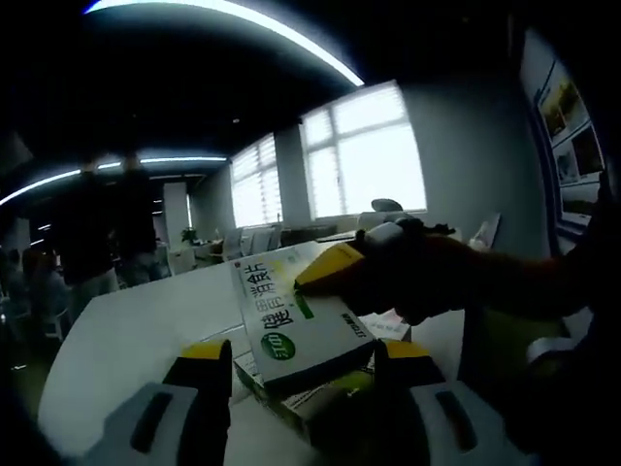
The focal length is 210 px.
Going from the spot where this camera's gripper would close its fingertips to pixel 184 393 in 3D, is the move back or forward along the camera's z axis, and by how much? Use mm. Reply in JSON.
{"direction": "back", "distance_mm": 72}

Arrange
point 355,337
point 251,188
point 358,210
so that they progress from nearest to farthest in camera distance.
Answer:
1. point 355,337
2. point 358,210
3. point 251,188

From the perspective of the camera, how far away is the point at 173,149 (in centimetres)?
353.0

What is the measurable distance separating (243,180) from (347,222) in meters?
3.003

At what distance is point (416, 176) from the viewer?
2114mm

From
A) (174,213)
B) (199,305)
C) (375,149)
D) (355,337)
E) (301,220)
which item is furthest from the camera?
(174,213)

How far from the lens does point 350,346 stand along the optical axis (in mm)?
93

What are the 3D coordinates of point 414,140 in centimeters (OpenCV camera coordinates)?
(130.9, -130.0, 200.2)

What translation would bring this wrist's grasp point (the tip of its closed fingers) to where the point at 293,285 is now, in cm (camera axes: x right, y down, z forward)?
(-0.6, -2.5, 0.8)

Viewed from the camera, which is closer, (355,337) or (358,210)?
(355,337)

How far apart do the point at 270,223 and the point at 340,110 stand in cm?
257.3

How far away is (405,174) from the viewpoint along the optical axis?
221.7 cm

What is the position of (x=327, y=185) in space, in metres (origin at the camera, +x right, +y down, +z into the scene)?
(0.315, -0.956, 3.105)

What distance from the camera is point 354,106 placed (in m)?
2.434

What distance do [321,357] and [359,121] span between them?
3084 millimetres

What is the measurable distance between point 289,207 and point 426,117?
272.1 centimetres

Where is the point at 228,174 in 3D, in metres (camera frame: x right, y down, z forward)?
(-2.091, -1.932, 4.930)

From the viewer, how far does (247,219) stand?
15.528 feet

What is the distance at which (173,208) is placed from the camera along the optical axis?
199.12 inches

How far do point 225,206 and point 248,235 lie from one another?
2442 mm

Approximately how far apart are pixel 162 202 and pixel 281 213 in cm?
382.3

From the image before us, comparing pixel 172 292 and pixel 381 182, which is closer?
pixel 172 292

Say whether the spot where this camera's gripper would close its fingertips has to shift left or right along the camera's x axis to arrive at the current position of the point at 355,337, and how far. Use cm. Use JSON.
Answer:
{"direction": "right", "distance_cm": 2.8}

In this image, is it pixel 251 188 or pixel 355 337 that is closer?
pixel 355 337

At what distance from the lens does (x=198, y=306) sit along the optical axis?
0.518 m

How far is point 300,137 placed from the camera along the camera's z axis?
3.214 m

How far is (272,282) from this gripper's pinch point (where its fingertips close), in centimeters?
3.6
